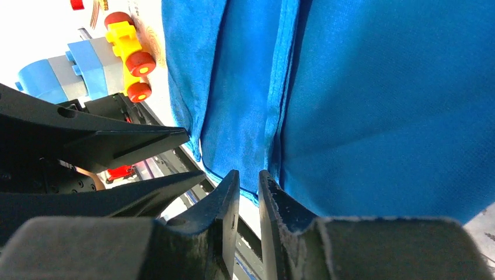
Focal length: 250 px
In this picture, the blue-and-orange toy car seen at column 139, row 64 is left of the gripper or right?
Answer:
Looks like left.
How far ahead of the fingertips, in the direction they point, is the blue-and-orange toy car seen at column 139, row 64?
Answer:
That'd be 0.136m.
